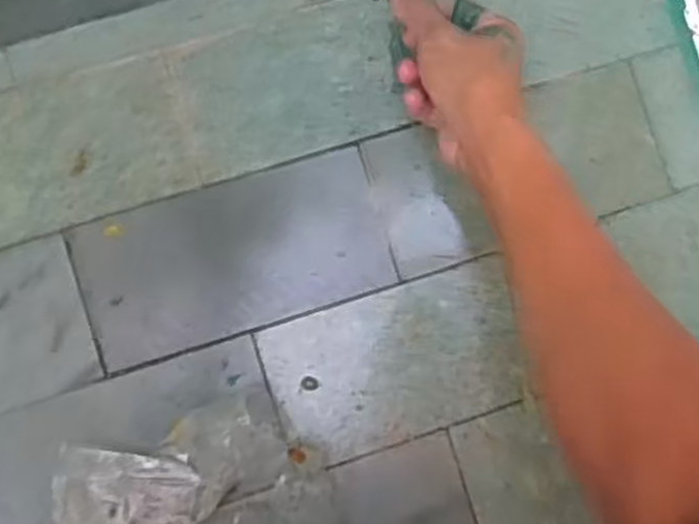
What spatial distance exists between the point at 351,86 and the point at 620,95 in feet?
0.625

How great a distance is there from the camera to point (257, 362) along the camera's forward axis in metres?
0.562

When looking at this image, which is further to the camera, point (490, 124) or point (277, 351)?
point (277, 351)

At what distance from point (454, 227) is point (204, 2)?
0.232 metres

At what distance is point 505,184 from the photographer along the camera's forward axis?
419 mm

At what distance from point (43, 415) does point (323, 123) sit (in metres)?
0.263

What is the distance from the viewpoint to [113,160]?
57.6 centimetres

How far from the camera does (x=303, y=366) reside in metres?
0.558

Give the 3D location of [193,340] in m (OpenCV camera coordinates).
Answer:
(-0.100, 0.051, 0.566)

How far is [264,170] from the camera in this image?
560 mm

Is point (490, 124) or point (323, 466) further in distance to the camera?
point (323, 466)

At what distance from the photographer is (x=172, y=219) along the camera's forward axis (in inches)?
22.29

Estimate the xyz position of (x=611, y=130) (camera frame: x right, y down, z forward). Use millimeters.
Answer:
(186, -93, 546)

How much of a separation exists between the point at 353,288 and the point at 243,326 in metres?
0.077

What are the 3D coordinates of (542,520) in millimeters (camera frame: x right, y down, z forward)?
(131, 174, 539)

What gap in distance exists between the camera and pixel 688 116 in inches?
21.32

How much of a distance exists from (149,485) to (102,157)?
217 mm

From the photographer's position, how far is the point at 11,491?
0.573 meters

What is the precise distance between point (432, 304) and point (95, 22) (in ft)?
0.982

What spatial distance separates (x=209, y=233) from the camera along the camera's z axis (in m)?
0.563
